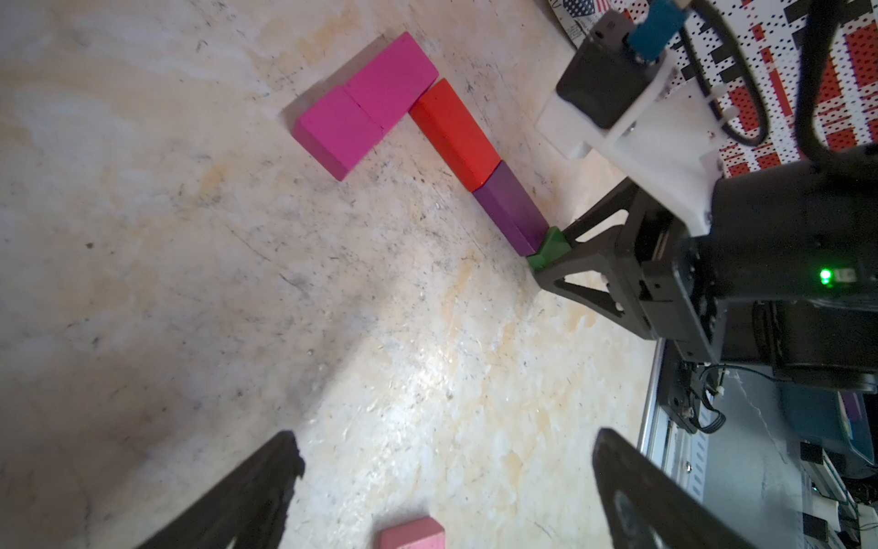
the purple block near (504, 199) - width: 3.1 cm
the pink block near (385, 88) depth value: 16.3 cm
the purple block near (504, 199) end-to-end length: 5.9 cm
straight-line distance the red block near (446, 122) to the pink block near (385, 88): 4.0 cm
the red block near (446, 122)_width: 3.1 cm
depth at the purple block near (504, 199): 20.6 cm
